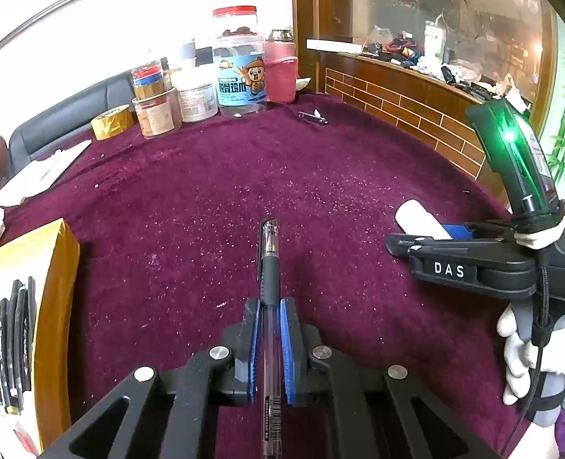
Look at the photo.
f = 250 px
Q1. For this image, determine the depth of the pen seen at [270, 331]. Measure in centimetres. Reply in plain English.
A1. Close to 10.9 cm.

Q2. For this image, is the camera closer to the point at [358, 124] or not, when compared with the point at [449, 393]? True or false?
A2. false

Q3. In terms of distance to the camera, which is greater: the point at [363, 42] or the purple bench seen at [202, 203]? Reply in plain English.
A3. The point at [363, 42] sits farther back.

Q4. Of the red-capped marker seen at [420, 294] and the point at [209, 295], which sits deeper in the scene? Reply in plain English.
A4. I don't see a red-capped marker.

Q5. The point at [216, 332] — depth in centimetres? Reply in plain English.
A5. Close to 15.4 cm.

